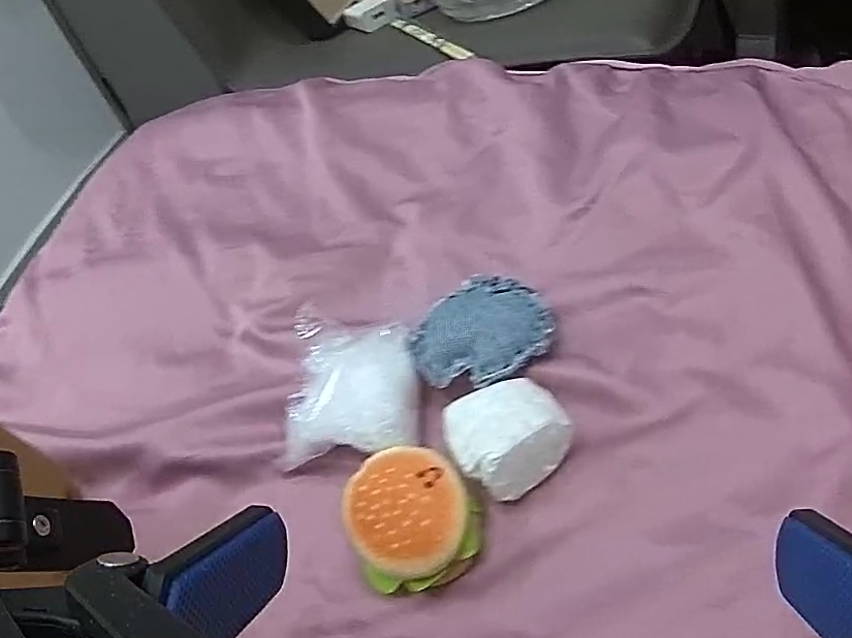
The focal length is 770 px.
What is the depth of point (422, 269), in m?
0.390
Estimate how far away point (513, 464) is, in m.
0.280
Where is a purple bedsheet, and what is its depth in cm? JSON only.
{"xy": [766, 287], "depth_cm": 31.1}
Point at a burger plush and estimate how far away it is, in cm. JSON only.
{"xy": [410, 509], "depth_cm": 27.4}
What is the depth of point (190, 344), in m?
0.412
